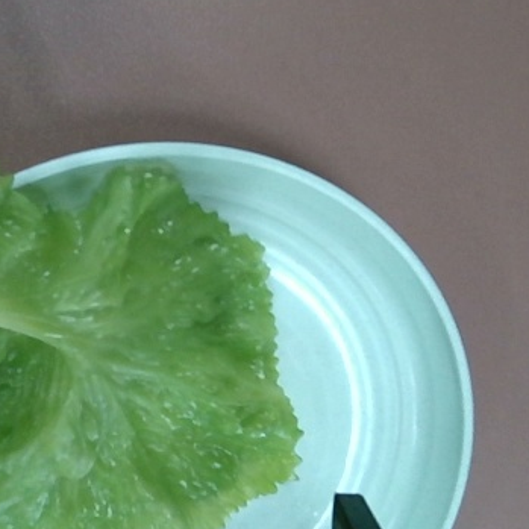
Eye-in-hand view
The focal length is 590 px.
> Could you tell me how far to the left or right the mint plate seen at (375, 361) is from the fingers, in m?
0.069 to the right
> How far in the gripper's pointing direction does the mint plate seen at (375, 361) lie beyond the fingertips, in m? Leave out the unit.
0.036
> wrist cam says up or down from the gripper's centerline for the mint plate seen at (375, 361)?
up
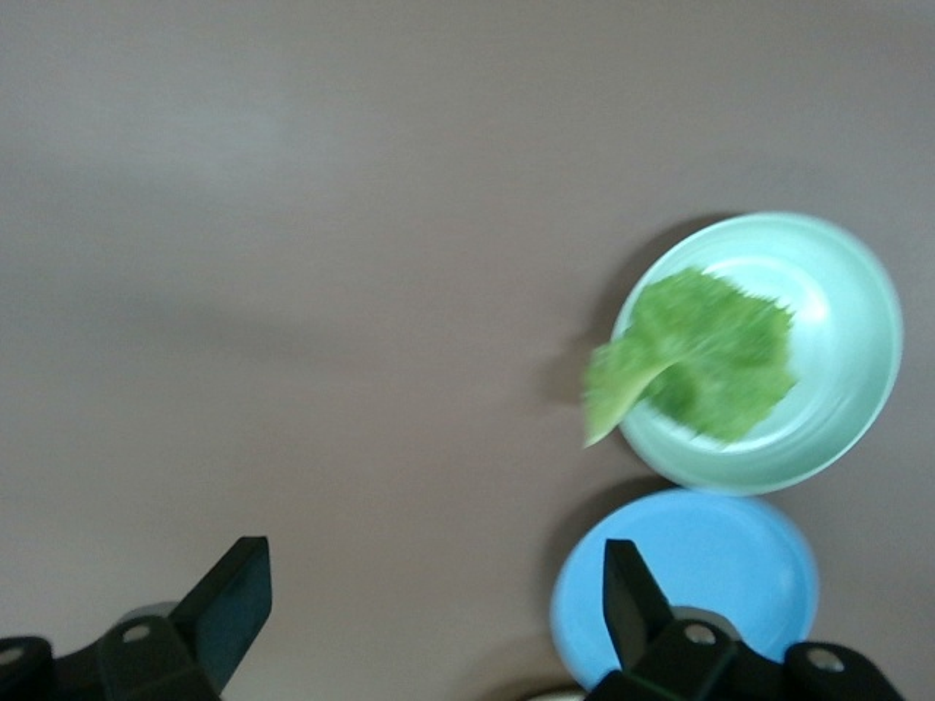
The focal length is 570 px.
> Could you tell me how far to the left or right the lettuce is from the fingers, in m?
0.170 to the right
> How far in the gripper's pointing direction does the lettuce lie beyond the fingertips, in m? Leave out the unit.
0.235
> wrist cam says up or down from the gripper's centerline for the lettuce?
up
